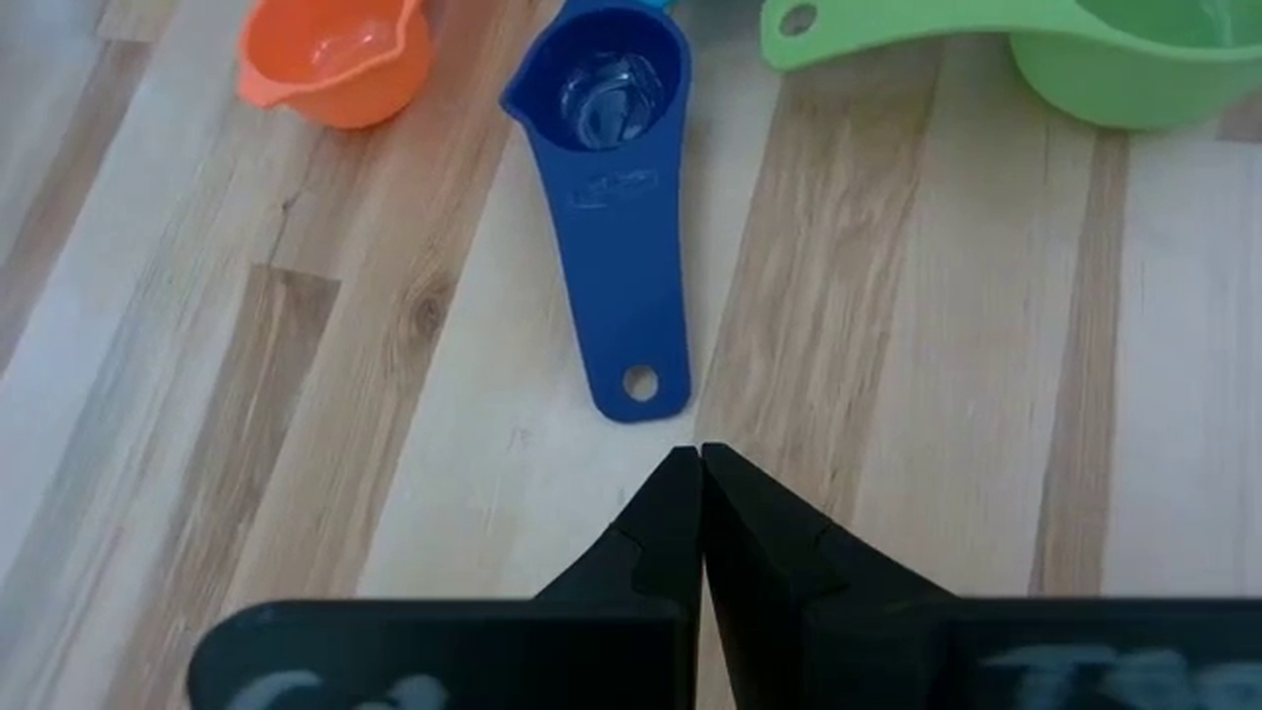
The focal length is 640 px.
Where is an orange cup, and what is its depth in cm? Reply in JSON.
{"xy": [336, 52], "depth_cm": 22.9}
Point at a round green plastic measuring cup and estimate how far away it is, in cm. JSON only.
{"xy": [1136, 62], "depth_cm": 14.7}
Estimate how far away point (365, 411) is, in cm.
20.6
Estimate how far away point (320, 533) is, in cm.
19.9
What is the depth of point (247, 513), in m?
0.21
